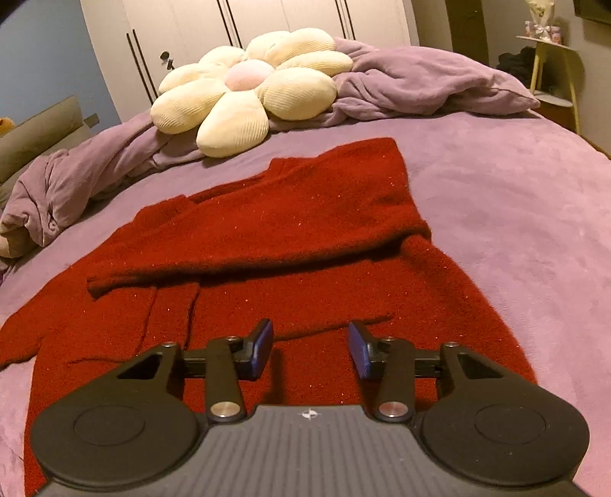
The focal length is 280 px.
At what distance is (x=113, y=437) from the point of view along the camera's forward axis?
1.53 inches

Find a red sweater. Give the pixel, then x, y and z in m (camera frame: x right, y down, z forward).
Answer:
(290, 260), at (-0.015, 0.002, 0.227)

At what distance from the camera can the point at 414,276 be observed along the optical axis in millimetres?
192

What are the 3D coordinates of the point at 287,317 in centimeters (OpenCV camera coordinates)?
(-1.5, 4.0, 18.9)

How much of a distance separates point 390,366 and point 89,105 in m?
2.549

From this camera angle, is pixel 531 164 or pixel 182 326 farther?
pixel 531 164

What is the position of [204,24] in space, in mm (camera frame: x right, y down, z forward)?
(-751, -1663, 1408)

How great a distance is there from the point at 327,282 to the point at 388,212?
0.081 m

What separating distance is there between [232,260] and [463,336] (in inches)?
7.25

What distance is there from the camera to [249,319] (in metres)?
0.196

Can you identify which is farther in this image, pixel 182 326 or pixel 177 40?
pixel 177 40

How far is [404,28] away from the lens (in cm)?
140.2

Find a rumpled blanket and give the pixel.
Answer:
[420, 88]

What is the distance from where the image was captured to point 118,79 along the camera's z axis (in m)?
1.607

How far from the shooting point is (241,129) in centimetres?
52.7

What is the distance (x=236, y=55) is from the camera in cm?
65.3

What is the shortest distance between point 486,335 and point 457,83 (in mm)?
470

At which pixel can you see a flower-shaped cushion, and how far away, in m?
[248,88], 0.590 m

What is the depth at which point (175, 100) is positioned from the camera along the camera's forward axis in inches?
21.28

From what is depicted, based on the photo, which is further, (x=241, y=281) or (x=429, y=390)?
(x=241, y=281)
